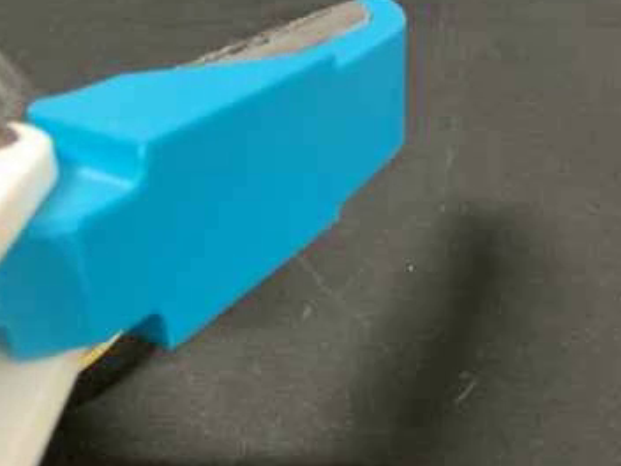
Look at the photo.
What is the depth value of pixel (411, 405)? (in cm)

19.4 centimeters

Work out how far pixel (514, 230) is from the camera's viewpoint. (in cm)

22.4 centimeters

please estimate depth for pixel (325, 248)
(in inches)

9.0 inches

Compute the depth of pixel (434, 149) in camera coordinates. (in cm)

24.8 centimeters

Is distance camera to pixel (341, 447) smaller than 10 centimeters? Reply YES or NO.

NO

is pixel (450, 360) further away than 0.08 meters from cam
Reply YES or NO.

YES

